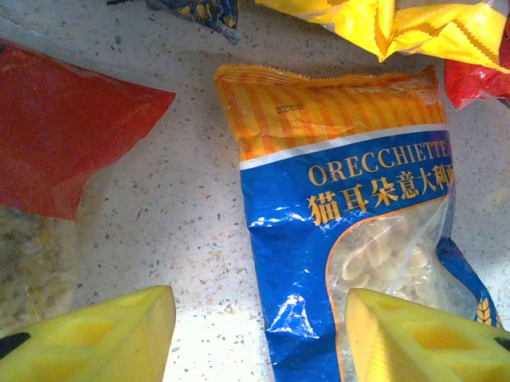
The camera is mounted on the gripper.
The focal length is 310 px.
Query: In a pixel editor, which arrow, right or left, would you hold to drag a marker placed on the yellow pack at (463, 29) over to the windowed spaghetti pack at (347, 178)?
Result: left
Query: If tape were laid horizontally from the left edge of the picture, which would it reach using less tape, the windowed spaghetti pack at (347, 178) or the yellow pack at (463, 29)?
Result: the windowed spaghetti pack
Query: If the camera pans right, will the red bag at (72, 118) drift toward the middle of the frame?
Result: no
